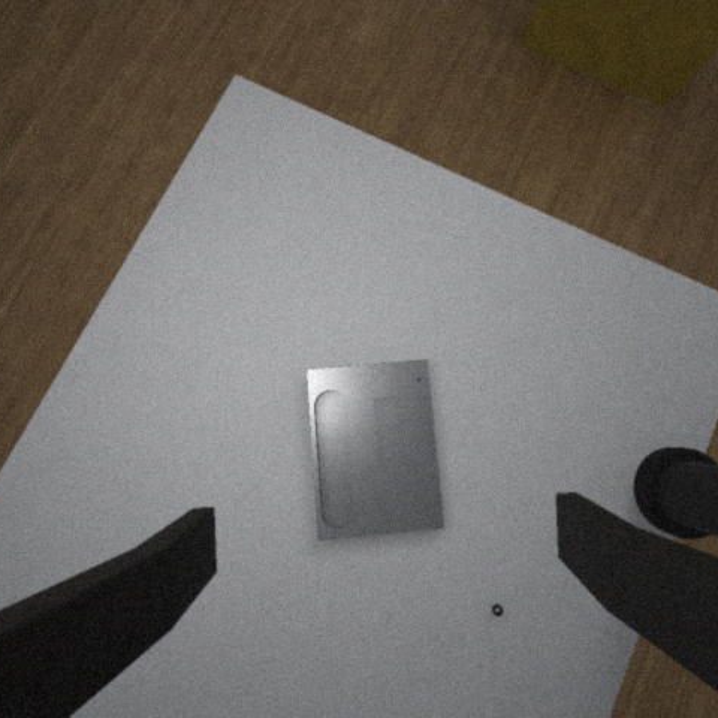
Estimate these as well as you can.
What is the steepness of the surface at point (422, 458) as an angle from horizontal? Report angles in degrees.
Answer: Approx. 0 deg.
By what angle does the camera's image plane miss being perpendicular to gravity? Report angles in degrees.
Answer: Approx. 9 deg.
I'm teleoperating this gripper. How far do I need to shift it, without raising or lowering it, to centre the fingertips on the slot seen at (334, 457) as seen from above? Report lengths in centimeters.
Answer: Approx. 4.9 cm.
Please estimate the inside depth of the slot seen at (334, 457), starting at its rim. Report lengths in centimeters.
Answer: Approx. 1.2 cm.
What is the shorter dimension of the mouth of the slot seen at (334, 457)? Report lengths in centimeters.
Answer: Approx. 3.4 cm.
